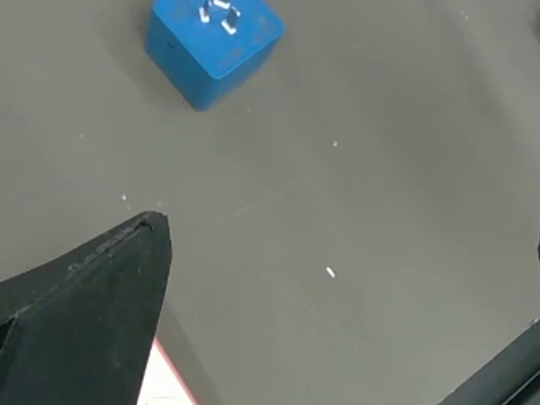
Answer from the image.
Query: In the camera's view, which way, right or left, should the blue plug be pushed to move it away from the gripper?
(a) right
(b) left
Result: b
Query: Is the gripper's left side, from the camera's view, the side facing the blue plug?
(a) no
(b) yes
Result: b
